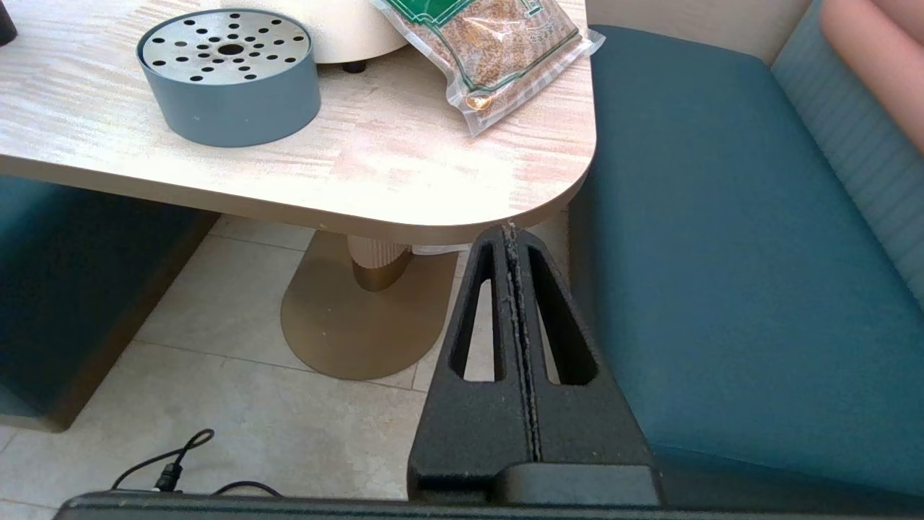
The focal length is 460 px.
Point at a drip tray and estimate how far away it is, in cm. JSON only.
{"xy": [229, 72], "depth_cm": 31.6}
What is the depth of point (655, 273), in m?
0.691
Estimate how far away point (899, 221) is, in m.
0.799
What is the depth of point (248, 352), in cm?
96.2
